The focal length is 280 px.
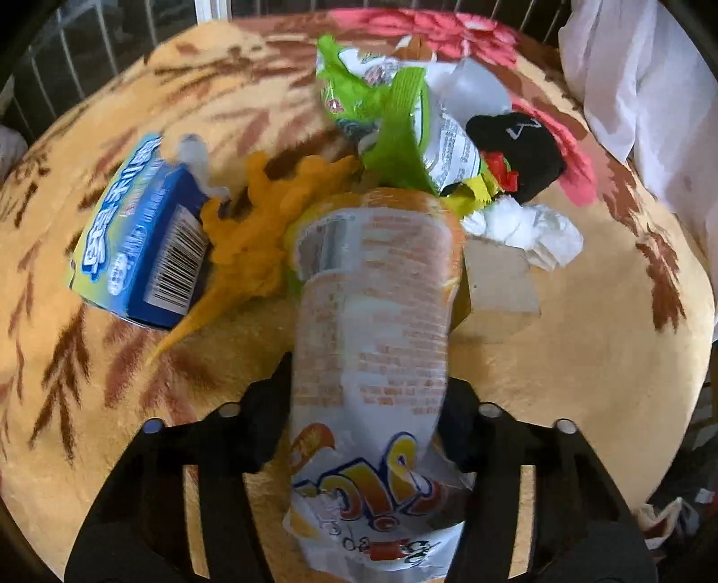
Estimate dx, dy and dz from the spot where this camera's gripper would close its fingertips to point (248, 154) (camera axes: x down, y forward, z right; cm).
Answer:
(-12.1, 1.7, -7.0)

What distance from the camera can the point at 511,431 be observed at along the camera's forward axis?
64 millimetres

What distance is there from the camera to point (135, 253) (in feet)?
0.228

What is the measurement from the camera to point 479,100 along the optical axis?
134mm

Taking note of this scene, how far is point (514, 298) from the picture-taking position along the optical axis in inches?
3.91

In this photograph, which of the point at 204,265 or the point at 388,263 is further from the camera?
the point at 204,265

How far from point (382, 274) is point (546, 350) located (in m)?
0.106

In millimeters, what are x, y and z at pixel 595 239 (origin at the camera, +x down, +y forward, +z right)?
(-43, 166, 195)

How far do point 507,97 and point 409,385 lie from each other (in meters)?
0.196

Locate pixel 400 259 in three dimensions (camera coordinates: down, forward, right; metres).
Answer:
(-0.009, 0.079, 0.011)

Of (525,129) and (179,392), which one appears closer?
(179,392)

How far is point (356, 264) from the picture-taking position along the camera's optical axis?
79 millimetres

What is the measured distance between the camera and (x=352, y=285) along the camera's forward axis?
7.7 cm

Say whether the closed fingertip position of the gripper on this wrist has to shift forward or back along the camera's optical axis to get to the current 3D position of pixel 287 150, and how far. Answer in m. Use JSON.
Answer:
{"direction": "forward", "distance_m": 0.021}

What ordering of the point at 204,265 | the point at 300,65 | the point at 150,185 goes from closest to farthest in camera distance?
the point at 150,185 → the point at 204,265 → the point at 300,65

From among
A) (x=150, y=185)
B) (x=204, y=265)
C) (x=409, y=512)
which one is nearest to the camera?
(x=409, y=512)

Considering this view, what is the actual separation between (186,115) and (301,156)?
4.96 inches

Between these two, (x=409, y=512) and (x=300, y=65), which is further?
(x=300, y=65)

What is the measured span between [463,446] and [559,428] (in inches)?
1.28

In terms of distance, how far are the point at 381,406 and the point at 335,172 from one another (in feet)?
0.304

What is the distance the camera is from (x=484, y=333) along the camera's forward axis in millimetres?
113

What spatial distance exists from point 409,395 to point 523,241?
11.0 cm

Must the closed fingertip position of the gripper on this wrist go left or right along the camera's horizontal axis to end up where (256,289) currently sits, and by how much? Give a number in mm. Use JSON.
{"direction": "left", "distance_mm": 42}

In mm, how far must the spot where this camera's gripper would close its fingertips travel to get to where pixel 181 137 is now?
199

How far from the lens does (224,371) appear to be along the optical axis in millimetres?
103

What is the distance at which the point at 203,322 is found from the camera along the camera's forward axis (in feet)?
0.331

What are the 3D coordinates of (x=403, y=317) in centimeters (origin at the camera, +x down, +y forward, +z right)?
(0.7, 7.5, 1.2)
